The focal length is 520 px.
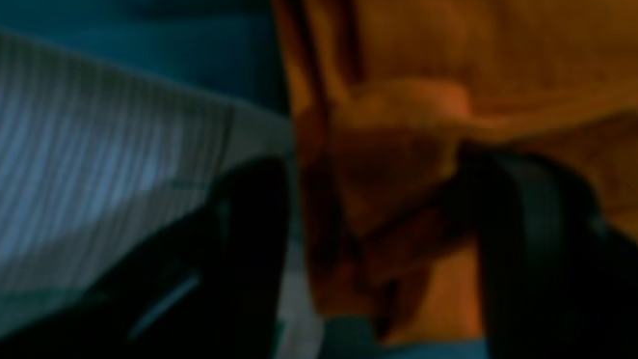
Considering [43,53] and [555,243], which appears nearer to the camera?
[555,243]

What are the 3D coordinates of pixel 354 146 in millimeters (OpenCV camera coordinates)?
(8, -7, 115)

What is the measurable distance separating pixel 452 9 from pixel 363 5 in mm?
20

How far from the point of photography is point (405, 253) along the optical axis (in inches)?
4.52

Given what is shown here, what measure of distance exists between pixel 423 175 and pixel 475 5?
0.04 m

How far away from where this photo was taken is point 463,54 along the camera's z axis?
4.80 inches

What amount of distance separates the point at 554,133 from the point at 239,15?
79 millimetres

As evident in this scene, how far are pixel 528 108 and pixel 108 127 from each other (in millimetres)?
96

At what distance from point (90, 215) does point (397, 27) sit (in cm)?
8.3

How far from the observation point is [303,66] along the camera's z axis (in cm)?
12.3

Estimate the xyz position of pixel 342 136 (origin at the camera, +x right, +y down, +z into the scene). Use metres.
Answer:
(0.006, -0.009, 0.116)

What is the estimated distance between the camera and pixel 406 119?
0.371 ft

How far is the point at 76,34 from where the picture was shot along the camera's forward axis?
13.0 cm

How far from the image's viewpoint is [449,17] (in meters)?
0.12

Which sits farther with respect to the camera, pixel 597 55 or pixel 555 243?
pixel 597 55

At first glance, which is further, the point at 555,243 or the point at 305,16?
the point at 305,16

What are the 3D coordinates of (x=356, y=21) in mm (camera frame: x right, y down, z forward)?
(9, -35, 120)

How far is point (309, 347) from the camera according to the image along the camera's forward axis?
0.458 feet

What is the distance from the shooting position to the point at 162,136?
0.417ft

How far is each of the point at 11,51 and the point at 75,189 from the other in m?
0.03

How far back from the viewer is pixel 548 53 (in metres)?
0.12
